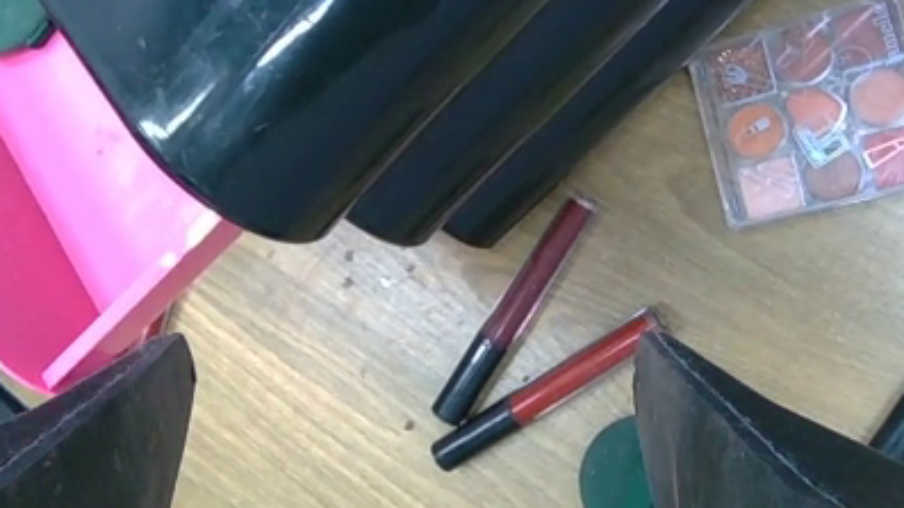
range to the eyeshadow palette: 302 millimetres
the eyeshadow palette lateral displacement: right 133 millimetres
